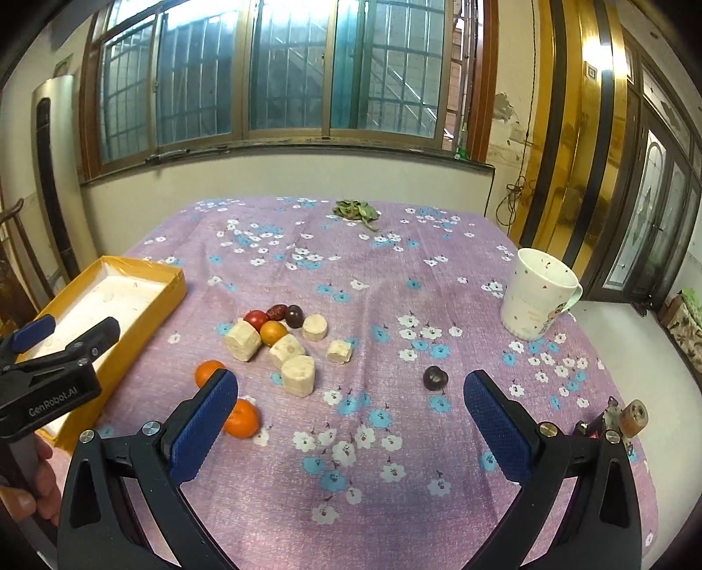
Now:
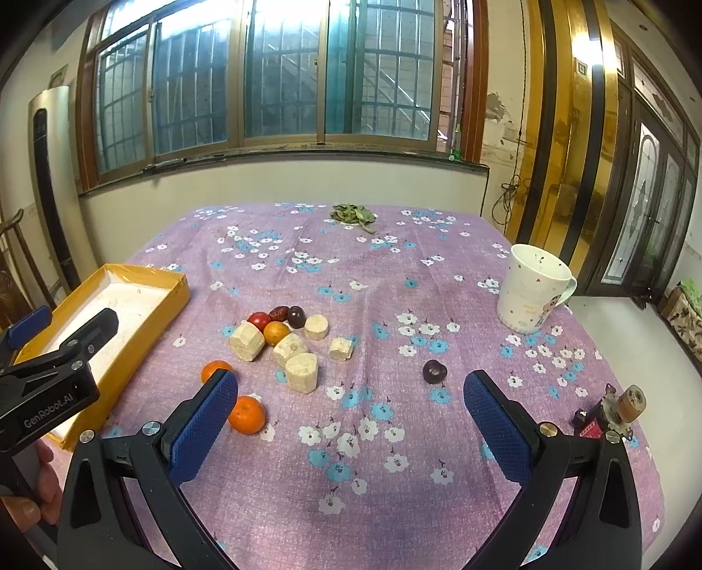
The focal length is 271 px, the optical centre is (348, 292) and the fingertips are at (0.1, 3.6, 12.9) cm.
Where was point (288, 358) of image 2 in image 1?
[284, 360]
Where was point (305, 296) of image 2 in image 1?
[304, 294]
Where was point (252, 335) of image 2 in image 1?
[247, 335]
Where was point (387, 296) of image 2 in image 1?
[388, 297]
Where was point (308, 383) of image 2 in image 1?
[304, 386]
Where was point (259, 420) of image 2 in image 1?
[253, 424]
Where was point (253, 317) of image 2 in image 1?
[250, 315]
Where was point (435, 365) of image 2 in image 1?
[435, 371]
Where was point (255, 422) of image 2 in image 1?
[249, 426]
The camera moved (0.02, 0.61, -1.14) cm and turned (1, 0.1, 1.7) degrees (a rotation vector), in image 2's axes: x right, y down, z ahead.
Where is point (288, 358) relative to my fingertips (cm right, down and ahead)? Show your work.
Same point in image 1: (284, 360)
Lens distortion: small
Corrected for the turn = (284, 360) rotated by (-1, -0.1, -1.7) degrees = (285, 367)
Shift in y = 367 - 358 = 9 px, too small to triangulate
Depth by eye ≈ 26.0 cm
Right of the camera ≈ -6.0 cm
Down from the camera ≈ 6.5 cm
Offset = (right, down, depth) - fingertips = (-6.0, 6.5, 26.0) - (0.1, 3.6, 12.9) = (-6.1, 2.9, 13.1) cm
Would the fingertips close on that exact spot? no
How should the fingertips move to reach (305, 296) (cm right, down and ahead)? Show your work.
Same point in image 1: (304, 294)
Lens distortion: small
Corrected for the turn = (304, 294) rotated by (-1, -0.1, -1.7) degrees = (304, 300)
Shift in y = 300 - 296 = 4 px, too small to triangulate
Depth by eye ≈ 37.8 cm
Right of the camera ≈ -6.2 cm
Down from the camera ≈ 0.5 cm
Offset = (right, down, depth) - fingertips = (-6.2, 0.5, 37.8) - (0.1, 3.6, 12.9) = (-6.3, -3.1, 24.9) cm
Would the fingertips close on that exact spot? no
